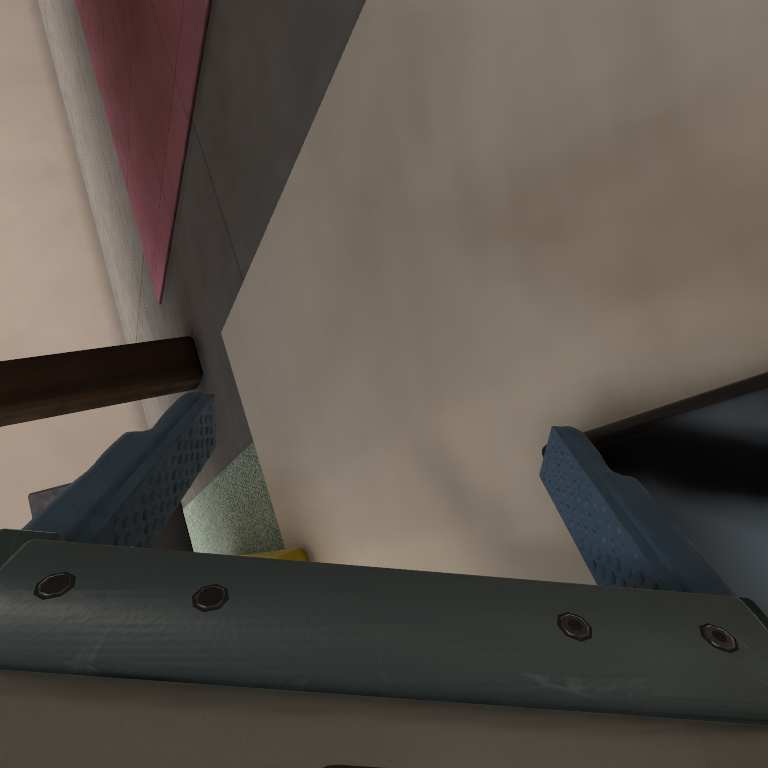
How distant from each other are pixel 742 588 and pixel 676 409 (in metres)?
0.052

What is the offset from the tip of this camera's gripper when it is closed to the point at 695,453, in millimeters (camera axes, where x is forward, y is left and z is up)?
(-25, -89, -2)

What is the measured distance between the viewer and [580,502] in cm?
13.5

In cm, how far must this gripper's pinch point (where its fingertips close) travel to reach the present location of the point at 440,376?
8.3

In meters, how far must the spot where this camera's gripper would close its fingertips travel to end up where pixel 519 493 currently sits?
0.081

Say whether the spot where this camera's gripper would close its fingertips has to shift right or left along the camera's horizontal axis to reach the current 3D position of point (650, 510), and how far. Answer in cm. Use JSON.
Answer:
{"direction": "right", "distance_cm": 6.6}

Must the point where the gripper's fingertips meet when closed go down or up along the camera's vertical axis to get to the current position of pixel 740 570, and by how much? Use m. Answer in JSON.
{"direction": "down", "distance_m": 0.034}

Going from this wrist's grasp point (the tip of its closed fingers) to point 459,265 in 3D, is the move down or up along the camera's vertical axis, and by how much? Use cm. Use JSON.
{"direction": "up", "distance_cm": 6.9}

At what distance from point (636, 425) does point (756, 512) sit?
0.037 metres

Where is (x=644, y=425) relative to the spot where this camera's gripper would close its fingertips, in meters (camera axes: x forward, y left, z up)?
(-0.014, -0.080, 0.005)

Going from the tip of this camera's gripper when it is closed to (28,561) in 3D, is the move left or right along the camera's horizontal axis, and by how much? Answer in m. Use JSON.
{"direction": "left", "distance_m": 0.050}

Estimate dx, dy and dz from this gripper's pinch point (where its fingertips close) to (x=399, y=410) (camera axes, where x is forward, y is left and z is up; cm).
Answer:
(11.2, -0.9, 0.2)

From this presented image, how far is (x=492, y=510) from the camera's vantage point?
0.226 meters

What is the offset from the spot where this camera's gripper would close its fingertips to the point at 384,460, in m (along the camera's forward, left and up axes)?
(0.137, -0.001, -0.030)

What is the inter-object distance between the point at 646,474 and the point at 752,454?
0.100ft

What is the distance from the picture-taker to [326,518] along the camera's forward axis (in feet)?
1.299

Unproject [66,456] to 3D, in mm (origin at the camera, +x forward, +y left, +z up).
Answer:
(1295, 849, -194)

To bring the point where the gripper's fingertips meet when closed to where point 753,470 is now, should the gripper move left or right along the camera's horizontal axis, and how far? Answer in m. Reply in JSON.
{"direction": "right", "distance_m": 0.097}

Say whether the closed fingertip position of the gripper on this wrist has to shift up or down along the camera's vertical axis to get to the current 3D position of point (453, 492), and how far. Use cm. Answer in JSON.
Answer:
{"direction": "down", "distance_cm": 3.8}

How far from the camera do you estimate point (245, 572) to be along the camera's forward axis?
0.071 m
